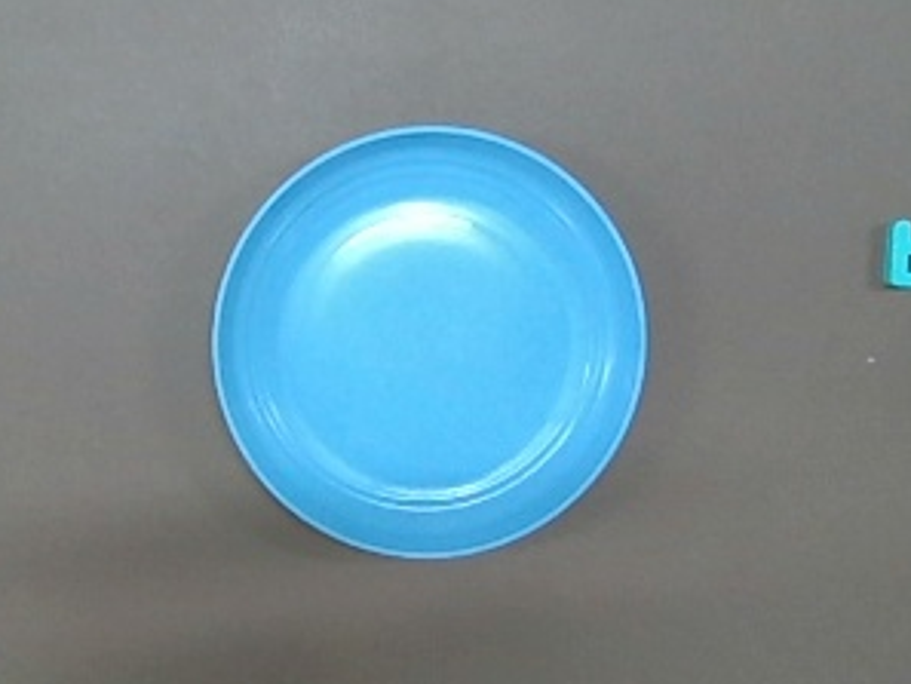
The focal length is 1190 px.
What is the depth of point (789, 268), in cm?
56.2
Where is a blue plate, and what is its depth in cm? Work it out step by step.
Location: (427, 323)
Edges: (213, 343), (645, 343)
Apparent span = 645 − 213 = 432 px
True span ≈ 19.7 cm
Depth = focal length × true span ÷ apparent span = 1190 × 19.7 ÷ 432 = 54.3 cm
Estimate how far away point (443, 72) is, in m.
0.550
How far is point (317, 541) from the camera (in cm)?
57.6
